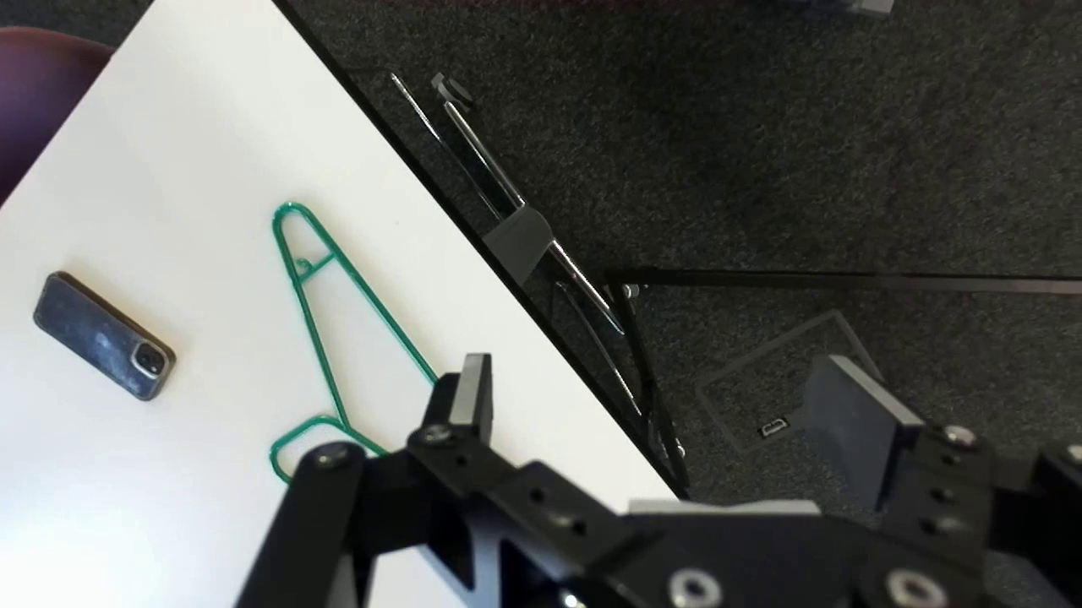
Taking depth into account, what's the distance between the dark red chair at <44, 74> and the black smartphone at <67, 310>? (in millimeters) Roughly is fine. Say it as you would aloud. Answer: two hundred thirty-two millimetres
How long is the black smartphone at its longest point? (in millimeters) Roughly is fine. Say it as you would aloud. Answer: one hundred fifty-five millimetres
